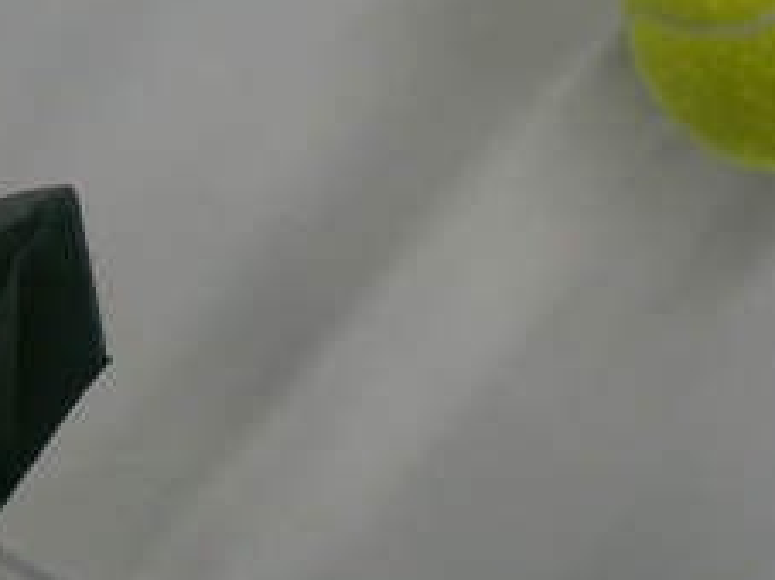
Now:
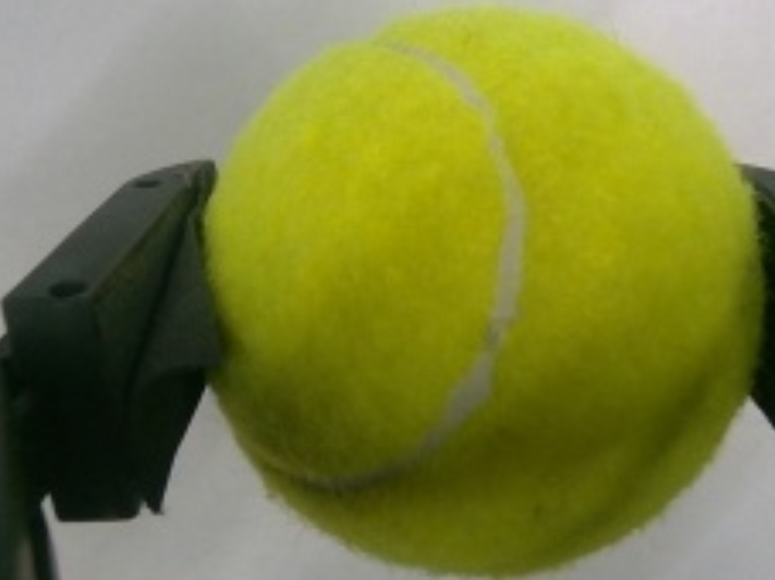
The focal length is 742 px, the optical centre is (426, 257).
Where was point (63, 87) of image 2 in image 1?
[62, 149]
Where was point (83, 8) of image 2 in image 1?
[78, 84]
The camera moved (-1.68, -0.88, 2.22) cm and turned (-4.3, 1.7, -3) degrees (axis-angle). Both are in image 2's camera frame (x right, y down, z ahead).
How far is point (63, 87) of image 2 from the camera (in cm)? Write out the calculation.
Match in image 1: (62, 149)
Lens distortion: small
Without the rotation = (62, 149) rotated by (4.3, -1.7, 3) degrees = (36, 69)
Parallax in x = 36 - 63 = -27 px
Pixels from centre = 36 - 426 = -390 px
Depth = (focal length * move right - pixels from centre * move ahead) / parallax = (742 * (-1.68) - (-390) * 2.22) / (-27) = (-1246.56 - (-865.8)) / (-27) = -380.76 / (-27) = 14.1 cm
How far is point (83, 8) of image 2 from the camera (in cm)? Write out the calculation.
Match in image 1: (78, 84)
Lens distortion: small
Without the rotation = (78, 84) rotated by (4.3, -1.7, 3) degrees = (54, 2)
Parallax in x = 54 - 83 = -29 px
Pixels from centre = 54 - 426 = -372 px
Depth = (focal length * move right - pixels from centre * move ahead) / parallax = (742 * (-1.68) - (-372) * 2.22) / (-29) = (-1246.56 - (-825.84)) / (-29) = -420.72 / (-29) = 14.5 cm
